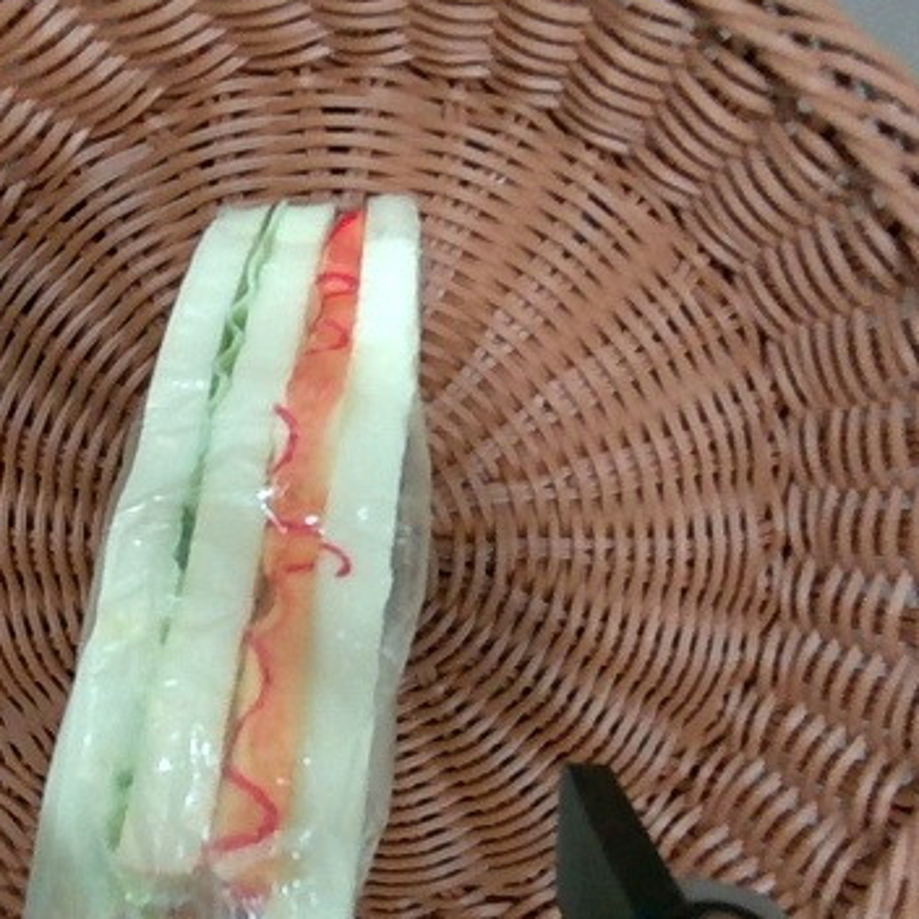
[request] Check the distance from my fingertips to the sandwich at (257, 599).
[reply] 0.029 metres, roughly.
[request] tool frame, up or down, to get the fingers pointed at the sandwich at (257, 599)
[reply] Move up.
